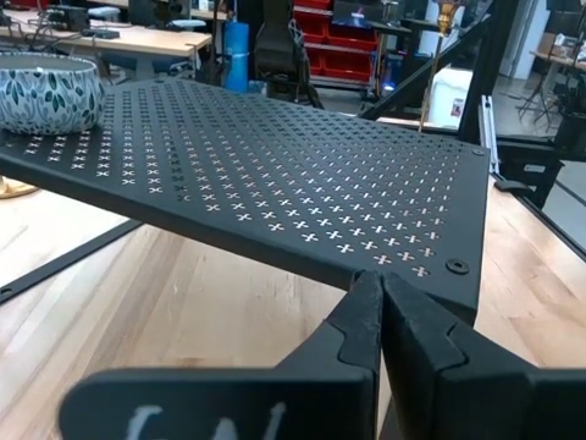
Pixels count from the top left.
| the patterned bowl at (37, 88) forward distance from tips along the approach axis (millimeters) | 122 |
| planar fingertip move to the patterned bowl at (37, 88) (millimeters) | left: 175 and up: 52 |
